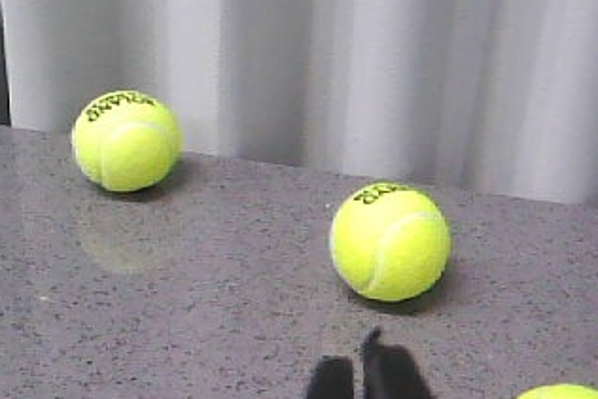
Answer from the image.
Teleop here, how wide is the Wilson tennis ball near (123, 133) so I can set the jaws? Approximately 2.7 inches.
